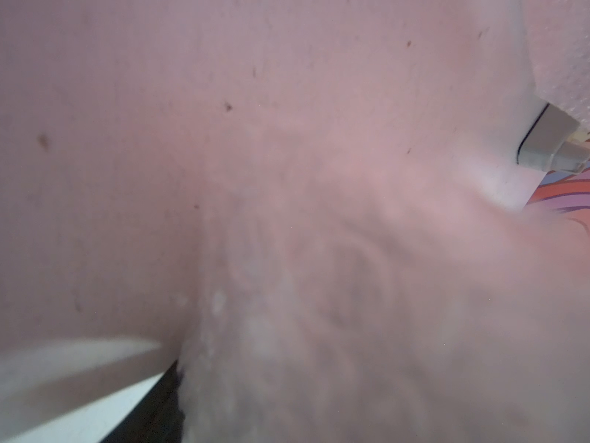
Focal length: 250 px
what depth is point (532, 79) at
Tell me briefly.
About 0.176 m.
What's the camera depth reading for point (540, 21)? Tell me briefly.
Close to 0.136 m.
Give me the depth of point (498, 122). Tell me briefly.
Close to 0.176 m.
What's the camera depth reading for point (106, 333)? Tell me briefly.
About 0.066 m.
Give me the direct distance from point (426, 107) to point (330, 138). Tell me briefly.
0.056 m
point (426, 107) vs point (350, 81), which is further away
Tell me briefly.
The more distant is point (426, 107).
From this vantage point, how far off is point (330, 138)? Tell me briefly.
Close to 0.082 m.
